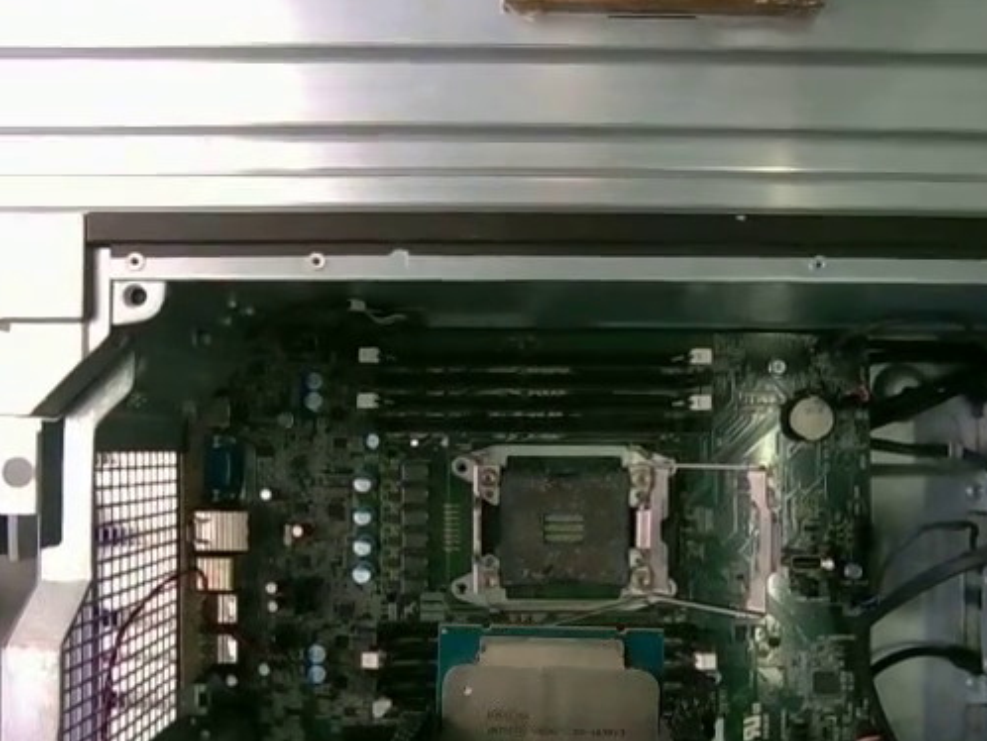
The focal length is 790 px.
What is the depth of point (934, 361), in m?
0.382
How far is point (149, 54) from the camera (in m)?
0.387
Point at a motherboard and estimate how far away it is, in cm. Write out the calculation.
Position in the image: (657, 478)
Edges: (202, 557), (868, 581)
Apparent span = √((868 - 202)² + (581 - 557)²) = 666 px
Real span ≈ 29.9 cm
Depth = focal length × real span / apparent span = 790 × 29.9 / 666 = 35.5 cm
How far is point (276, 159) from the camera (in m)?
0.386
